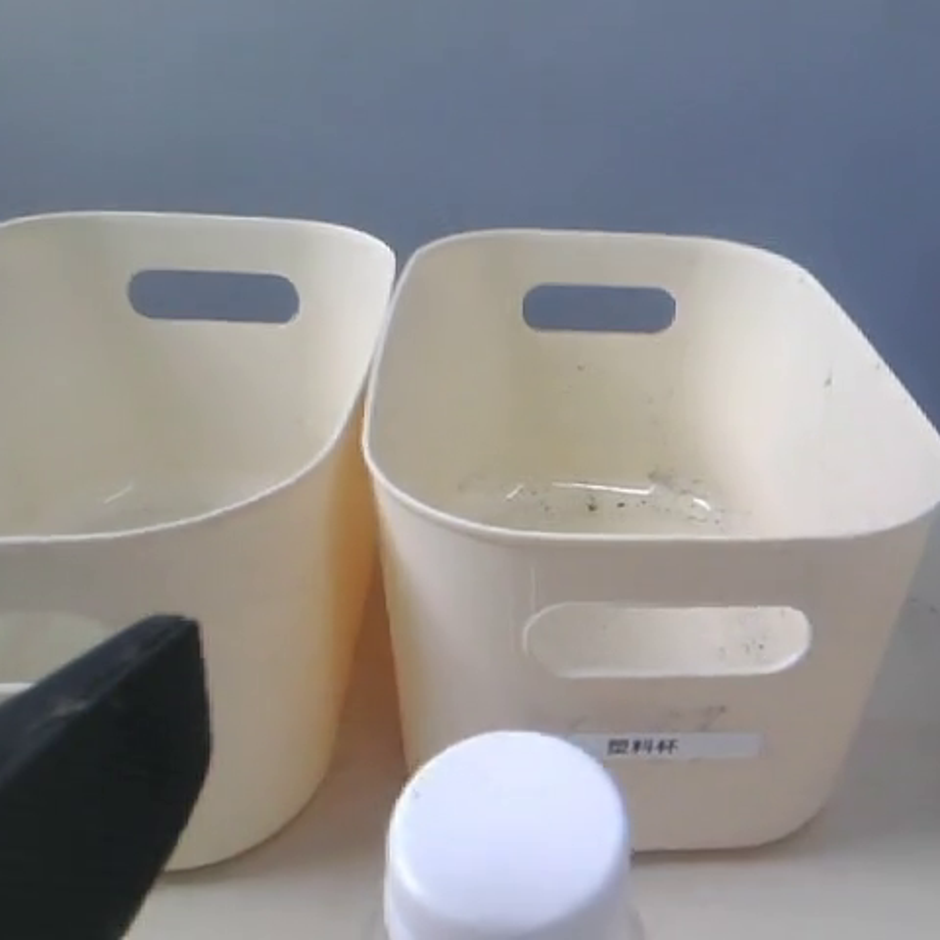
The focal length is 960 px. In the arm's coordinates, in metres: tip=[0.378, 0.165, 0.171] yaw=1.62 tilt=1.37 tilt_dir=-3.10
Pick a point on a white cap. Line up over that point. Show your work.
White cap: at (508, 833)
Spot straight below the gripper: (577, 903)
Error right in the picture ≈ -0.011 m
Error up in the picture ≈ 0.012 m
Picture right, in the arm's axes = (cos(yaw), sin(yaw)) = (cos(1.62), sin(1.62)) = (-0.049, 0.999)
Picture up, in the arm's axes = (-sin(yaw), cos(yaw)) = (-0.999, -0.049)
Move = error right × picture right + error up × picture up = -0.011 × (-0.049, 0.999) + 0.012 × (-0.999, -0.049) = (-0.011, -0.012) m
Target = tip + move = (0.378, 0.165) + (-0.011, -0.012) = (0.367, 0.153) m
Distance to move = √((-0.011)² + (-0.012)²) = 0.016 m
Lined up before moving (within 0.02 m)? 0.016 < 0.02, so yes
